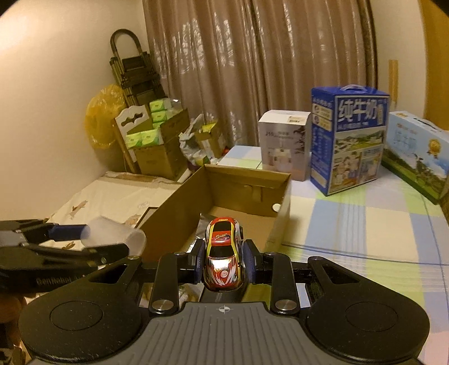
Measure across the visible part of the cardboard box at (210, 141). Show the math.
Real span: about 21.7 cm
Endpoints: (204, 125), (217, 157)
Apparent span = sqrt((217 - 204)^2 + (157 - 125)^2) = 35 px
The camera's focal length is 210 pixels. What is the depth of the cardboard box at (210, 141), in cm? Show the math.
Depth = focal length * real span / apparent span = 210 * 21.7 / 35 = 130.2 cm
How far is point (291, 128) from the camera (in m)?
0.52
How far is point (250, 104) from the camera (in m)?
1.60
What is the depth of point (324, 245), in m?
0.41
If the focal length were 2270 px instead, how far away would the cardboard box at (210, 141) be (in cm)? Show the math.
Depth = focal length * real span / apparent span = 2270 * 21.7 / 35 = 1407.4 cm
